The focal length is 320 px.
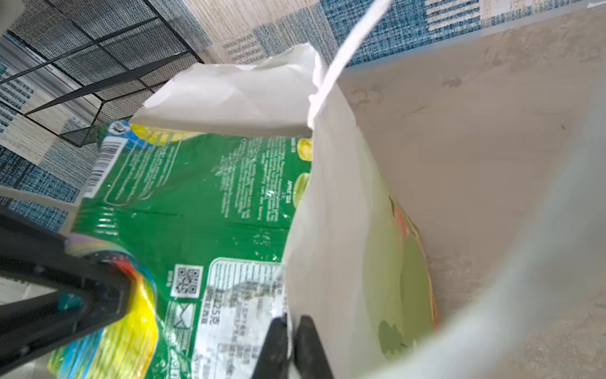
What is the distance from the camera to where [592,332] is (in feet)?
0.87

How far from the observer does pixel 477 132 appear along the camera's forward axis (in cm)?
37.5

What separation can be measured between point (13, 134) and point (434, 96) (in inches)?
31.97

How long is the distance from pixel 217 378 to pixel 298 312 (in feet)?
0.19

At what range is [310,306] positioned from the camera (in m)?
0.11

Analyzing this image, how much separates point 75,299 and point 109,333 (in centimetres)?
2.1

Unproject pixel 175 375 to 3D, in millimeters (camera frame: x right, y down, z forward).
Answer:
(-51, 69, 135)

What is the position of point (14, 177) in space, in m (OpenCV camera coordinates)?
(-0.599, -0.024, 0.645)

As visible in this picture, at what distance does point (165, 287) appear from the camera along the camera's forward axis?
13.8cm

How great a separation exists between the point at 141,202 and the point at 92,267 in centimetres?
3.1

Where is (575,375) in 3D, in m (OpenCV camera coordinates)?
(0.201, 0.127, 0.258)

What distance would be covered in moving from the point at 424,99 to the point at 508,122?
0.10 metres

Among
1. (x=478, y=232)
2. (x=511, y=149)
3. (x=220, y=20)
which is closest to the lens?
(x=478, y=232)

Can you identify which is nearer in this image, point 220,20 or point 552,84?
point 552,84

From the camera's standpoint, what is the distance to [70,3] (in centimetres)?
52.2

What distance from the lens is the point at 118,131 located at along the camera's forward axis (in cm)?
15.8

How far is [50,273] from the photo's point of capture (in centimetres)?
11.7

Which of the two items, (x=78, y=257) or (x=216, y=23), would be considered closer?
(x=78, y=257)

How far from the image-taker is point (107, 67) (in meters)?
0.62

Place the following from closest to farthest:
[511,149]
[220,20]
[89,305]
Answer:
1. [89,305]
2. [511,149]
3. [220,20]

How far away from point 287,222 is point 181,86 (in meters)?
0.10

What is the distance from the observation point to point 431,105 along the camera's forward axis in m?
0.42
